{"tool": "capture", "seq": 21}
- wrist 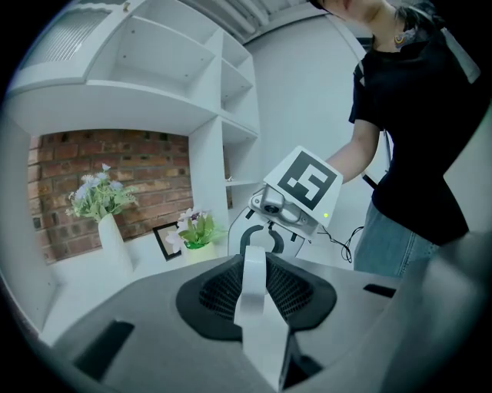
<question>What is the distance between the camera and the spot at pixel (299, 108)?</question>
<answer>69.7 cm</answer>
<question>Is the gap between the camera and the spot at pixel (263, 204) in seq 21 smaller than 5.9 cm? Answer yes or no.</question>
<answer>No</answer>
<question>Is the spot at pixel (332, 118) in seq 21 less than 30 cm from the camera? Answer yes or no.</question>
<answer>No</answer>
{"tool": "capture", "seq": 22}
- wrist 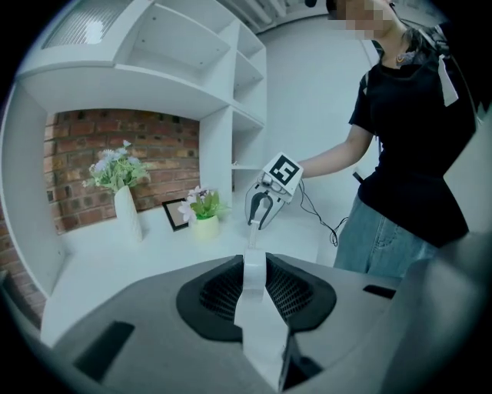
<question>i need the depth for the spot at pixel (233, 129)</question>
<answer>63.9 cm</answer>
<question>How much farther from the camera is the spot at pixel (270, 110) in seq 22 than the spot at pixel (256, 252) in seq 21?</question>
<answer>76.3 cm</answer>
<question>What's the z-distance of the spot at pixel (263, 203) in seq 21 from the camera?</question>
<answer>13.4 cm</answer>
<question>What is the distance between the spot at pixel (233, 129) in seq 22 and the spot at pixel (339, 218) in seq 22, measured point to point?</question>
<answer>94.4 cm</answer>
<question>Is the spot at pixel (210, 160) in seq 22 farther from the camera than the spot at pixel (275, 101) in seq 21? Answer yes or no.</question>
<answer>No</answer>
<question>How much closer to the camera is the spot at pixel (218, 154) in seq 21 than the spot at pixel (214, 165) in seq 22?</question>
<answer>11.2 cm</answer>
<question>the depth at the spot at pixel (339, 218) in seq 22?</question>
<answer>71.4 cm</answer>
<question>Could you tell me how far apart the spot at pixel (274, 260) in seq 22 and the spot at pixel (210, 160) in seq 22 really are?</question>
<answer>50.6 cm</answer>
